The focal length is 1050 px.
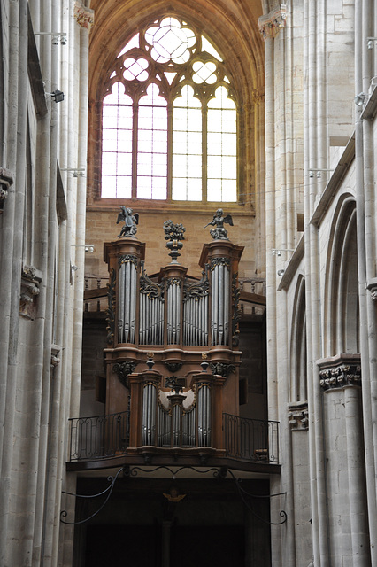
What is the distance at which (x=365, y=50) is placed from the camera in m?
15.3

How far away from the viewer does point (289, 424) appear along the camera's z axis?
22250 mm

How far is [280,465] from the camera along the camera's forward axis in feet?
73.9

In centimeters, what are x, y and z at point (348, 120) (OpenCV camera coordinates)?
(306, -313, 2009)

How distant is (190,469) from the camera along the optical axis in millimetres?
22406

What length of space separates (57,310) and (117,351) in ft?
14.0

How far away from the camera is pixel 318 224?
19328 mm

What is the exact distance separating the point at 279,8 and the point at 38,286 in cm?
1408

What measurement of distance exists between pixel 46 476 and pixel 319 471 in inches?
185

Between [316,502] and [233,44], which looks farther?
[233,44]

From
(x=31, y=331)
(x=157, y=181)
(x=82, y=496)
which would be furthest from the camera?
(x=157, y=181)

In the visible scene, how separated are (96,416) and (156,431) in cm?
134

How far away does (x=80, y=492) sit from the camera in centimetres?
2322

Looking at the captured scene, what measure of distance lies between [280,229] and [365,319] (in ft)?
33.0

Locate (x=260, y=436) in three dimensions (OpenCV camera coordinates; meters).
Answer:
(1.72, 3.65, 25.09)

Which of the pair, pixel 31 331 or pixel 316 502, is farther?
pixel 316 502

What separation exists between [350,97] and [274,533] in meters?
9.26

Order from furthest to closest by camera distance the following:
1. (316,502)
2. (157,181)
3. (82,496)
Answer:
(157,181) → (82,496) → (316,502)

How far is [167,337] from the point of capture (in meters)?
23.8

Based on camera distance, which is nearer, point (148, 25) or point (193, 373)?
point (193, 373)

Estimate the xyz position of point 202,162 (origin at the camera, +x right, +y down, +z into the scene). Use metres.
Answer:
(0.40, -3.51, 30.48)

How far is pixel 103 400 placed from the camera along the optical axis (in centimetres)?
2412

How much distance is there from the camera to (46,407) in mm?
15539
